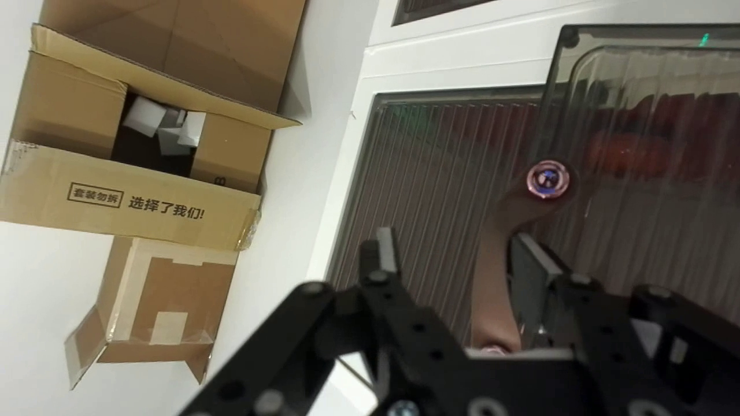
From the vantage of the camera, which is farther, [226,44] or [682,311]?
[226,44]

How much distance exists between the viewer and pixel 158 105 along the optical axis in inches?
42.39

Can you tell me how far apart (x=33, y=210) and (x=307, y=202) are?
0.538 m

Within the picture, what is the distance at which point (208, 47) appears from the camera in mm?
1004

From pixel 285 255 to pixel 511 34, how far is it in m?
0.812

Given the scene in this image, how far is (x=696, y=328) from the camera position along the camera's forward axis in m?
0.105

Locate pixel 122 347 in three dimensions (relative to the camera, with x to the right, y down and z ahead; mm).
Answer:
(-607, 339, 1039)

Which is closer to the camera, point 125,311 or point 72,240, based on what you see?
point 125,311

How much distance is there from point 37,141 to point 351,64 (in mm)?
646

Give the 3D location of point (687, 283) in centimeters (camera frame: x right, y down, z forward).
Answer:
(12.8, 3.0, 17.3)

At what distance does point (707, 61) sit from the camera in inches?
6.99

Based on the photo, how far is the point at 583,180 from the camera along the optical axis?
0.677 ft

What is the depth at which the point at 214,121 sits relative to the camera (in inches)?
40.50

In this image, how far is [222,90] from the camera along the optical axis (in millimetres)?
1027

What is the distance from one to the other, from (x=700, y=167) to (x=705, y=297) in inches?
2.08

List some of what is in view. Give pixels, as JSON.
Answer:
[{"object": "brown strap handle", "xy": [494, 278]}]

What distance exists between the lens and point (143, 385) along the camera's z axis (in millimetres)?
1301

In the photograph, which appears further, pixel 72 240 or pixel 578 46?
pixel 72 240
